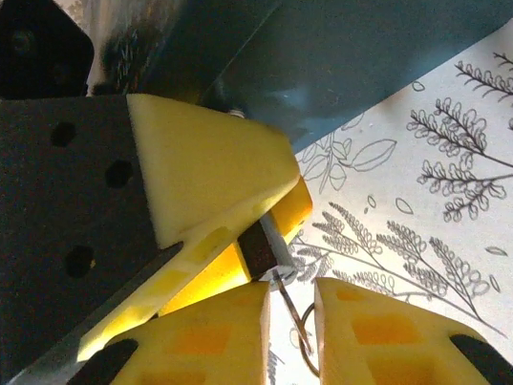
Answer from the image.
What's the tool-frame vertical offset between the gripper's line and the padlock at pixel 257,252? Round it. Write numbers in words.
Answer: up by one centimetre
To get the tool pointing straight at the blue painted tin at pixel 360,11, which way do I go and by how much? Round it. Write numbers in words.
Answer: right by one centimetre, up by seven centimetres
